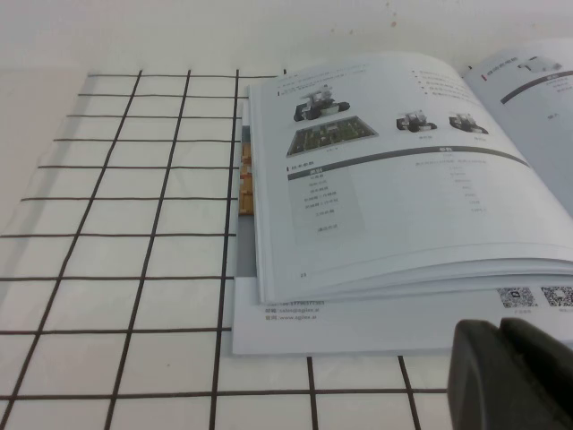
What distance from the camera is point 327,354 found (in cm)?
30.5

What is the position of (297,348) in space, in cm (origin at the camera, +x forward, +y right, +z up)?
(30.7, 0.8, -7.2)

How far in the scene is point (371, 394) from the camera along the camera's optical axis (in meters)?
0.287

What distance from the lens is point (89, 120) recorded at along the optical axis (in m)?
0.506

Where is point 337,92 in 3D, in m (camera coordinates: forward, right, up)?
(0.503, 0.050, 0.121)

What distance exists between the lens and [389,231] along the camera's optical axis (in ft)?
1.153

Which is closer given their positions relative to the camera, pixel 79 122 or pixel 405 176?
pixel 405 176

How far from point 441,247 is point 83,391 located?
22.1cm

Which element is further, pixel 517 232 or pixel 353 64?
pixel 353 64

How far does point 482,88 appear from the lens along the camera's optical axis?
54.5 centimetres

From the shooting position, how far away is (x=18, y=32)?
1.847 feet

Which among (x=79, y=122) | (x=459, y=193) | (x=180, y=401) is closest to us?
(x=180, y=401)

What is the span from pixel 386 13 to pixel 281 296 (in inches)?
14.55

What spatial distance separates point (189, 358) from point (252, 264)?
80mm

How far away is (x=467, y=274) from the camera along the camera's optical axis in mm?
331

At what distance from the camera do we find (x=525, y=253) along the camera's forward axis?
33.5 cm

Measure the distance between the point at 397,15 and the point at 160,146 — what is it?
28.8 cm

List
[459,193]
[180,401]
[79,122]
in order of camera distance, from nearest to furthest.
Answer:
1. [180,401]
2. [459,193]
3. [79,122]

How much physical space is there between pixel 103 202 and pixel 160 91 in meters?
0.187

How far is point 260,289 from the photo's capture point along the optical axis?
0.335 m

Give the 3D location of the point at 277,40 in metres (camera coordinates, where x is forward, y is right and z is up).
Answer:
(0.580, -0.006, 0.194)

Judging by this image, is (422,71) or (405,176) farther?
(422,71)

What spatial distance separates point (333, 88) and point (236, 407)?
329 millimetres
